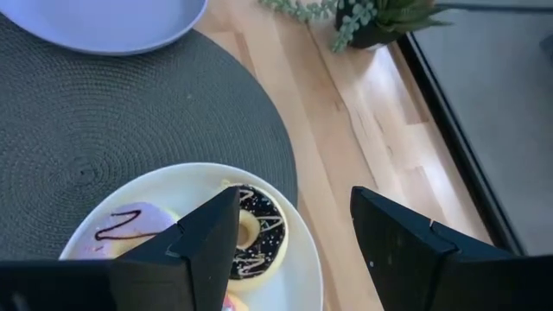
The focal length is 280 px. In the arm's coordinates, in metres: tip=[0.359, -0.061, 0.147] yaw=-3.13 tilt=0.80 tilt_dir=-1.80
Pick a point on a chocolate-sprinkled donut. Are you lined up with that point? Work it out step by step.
Chocolate-sprinkled donut: pixel (254, 232)
Going straight down, the gripper lands at: (252, 239)
Offset right in the image ≈ 0.002 m
Offset up in the image ≈ 0.005 m
Image right, in the arm's axes = (cos(yaw), sin(yaw)) = (cos(-3.13), sin(-3.13)) = (-1.000, -0.012)
Image up, in the arm's axes = (-sin(yaw), cos(yaw)) = (0.012, -1.000)
Move = offset right × image right + offset up × image up = 0.002 × (-1.000, -0.012) + 0.005 × (0.012, -1.000) = (-0.002, -0.005) m
Goal = tip + move = (0.359, -0.061) + (-0.002, -0.005) = (0.357, -0.066) m
Length of the move = √((-0.002)² + (-0.005)²) = 0.005 m
Lined up (within 0.02 m)? 0.005 < 0.02, so yes
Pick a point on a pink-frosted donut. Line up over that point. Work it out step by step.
Pink-frosted donut: pixel (130, 226)
Going straight down, the gripper lands at: (252, 239)
Offset right in the image ≈ -0.087 m
Offset up in the image ≈ 0.004 m
Image right, in the arm's axes = (cos(yaw), sin(yaw)) = (cos(-3.13), sin(-3.13)) = (-1.000, -0.012)
Image up, in the arm's axes = (-sin(yaw), cos(yaw)) = (0.012, -1.000)
Move = offset right × image right + offset up × image up = -0.087 × (-1.000, -0.012) + 0.004 × (0.012, -1.000) = (0.087, -0.003) m
Goal = tip + move = (0.359, -0.061) + (0.087, -0.003) = (0.446, -0.064) m
Length of the move = √(0.087² + (-0.003)²) = 0.087 m
Lined up to begin with (within 0.02 m)? 0.087 ≥ 0.02, so no
